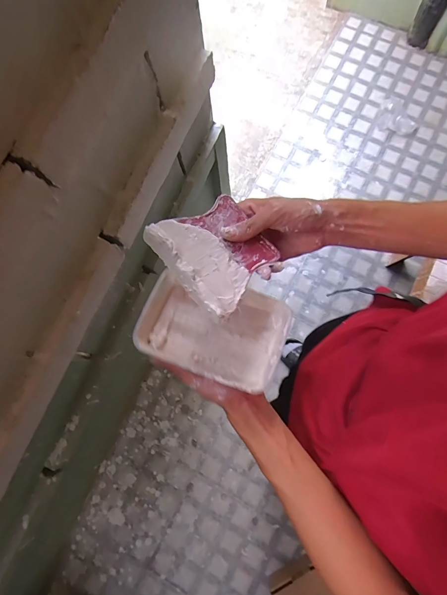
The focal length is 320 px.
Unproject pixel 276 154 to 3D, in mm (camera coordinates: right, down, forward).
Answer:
(271, -736, 1643)

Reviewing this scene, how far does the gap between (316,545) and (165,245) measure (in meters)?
0.343

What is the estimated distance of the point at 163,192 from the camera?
956 mm

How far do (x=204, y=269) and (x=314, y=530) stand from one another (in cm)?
29.6

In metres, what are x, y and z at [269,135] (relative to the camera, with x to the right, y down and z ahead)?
(0.242, -0.845, 1.673)

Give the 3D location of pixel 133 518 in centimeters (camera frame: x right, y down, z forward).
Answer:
(-38.0, 93.4, 135.1)

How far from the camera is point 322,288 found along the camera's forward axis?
1.504 meters

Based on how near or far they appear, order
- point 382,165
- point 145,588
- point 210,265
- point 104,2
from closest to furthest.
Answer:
point 210,265
point 104,2
point 145,588
point 382,165

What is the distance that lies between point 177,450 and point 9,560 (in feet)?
2.111

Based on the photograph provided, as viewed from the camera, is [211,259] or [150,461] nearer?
[211,259]

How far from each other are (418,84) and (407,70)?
0.347ft

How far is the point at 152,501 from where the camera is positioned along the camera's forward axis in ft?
4.426

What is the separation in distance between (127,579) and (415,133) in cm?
242.5

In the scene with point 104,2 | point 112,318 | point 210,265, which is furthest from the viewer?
point 112,318

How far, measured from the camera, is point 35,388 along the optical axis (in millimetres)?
672

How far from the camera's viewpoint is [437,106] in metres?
1.679

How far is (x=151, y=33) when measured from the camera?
1.891 ft

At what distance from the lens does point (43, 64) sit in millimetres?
394

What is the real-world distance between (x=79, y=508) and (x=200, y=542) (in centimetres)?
59.8

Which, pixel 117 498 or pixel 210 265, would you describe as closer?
pixel 210 265

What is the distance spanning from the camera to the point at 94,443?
1.371m

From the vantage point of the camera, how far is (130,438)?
140.0 centimetres

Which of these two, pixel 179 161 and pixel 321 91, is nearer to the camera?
pixel 179 161
